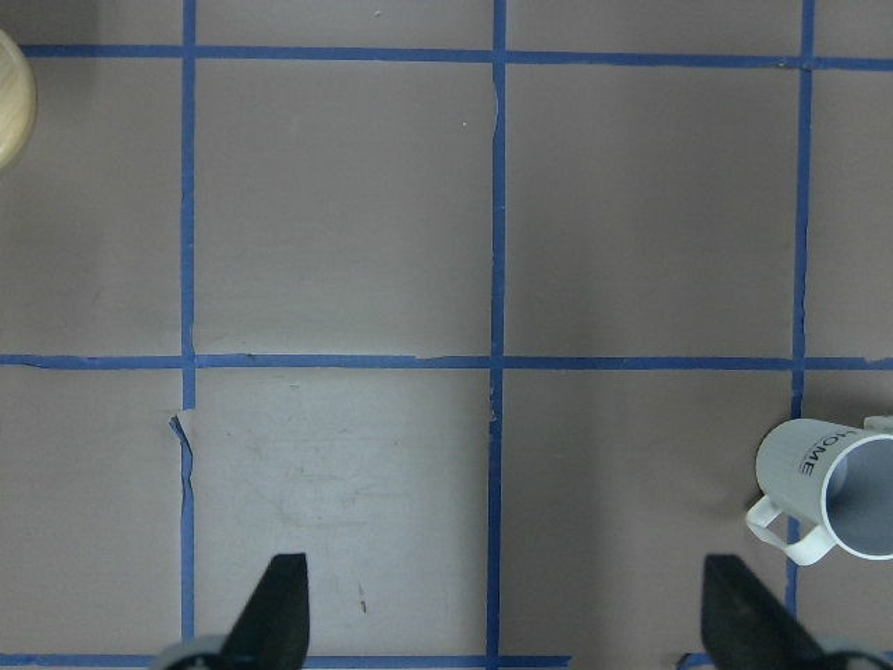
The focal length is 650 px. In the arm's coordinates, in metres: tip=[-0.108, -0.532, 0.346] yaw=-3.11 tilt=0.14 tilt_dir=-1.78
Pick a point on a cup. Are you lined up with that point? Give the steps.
Cup: pixel (823, 473)
Spot straight below the gripper: (456, 420)
Offset right in the image ≈ 0.238 m
Offset up in the image ≈ -0.031 m
Image right, in the arm's axes = (cos(yaw), sin(yaw)) = (cos(-3.11), sin(-3.11)) = (-1.000, -0.032)
Image up, in the arm's axes = (-sin(yaw), cos(yaw)) = (0.032, -1.000)
Move = offset right × image right + offset up × image up = 0.238 × (-1.000, -0.032) + (-0.031) × (0.032, -1.000) = (-0.239, 0.023) m
Target = tip + move = (-0.108, -0.532) + (-0.239, 0.023) = (-0.347, -0.509) m
Distance to move = √((-0.239)² + 0.023²) = 0.240 m
Lined up (within 0.02 m)? 0.240 ≥ 0.02, so no
